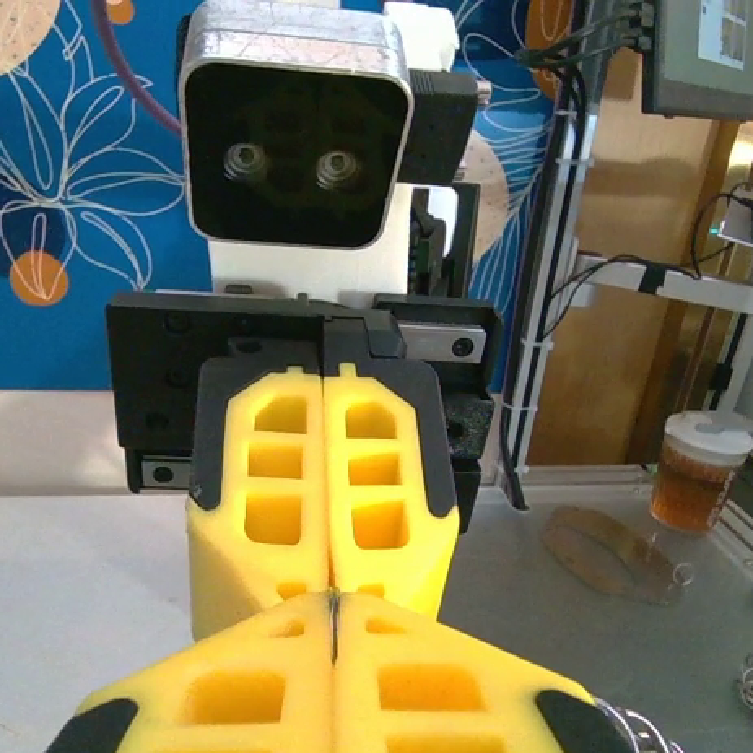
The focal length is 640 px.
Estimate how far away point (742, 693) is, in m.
0.542
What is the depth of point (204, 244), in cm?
69.4
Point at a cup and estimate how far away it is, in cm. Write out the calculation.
Pixel: (706, 446)
Opposite edges: (691, 531), (713, 412)
Size in pixels = sqrt((713 - 691)^2 + (531 - 412)^2) = 121 px
Physical size: about 14.3 cm
Distance from the camera = focal length * physical size / size in pixels = 640 * 14.3 / 121 = 75.6 cm
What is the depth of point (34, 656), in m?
0.550
